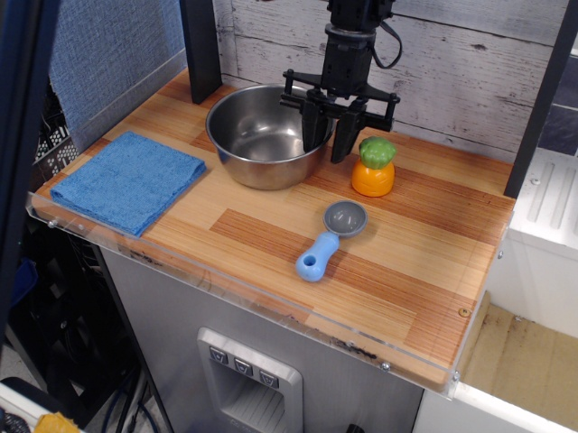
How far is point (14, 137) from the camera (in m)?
0.174
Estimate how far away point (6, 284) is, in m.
0.189
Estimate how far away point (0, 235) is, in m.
0.180
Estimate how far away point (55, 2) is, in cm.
17.3
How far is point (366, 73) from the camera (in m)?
0.477
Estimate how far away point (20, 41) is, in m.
0.166
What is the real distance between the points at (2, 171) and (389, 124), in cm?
34.1
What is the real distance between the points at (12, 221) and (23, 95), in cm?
4.2
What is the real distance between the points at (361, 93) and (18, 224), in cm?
32.2
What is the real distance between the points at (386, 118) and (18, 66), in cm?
33.4
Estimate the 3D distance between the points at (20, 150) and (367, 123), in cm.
32.9
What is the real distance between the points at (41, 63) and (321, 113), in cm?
32.3
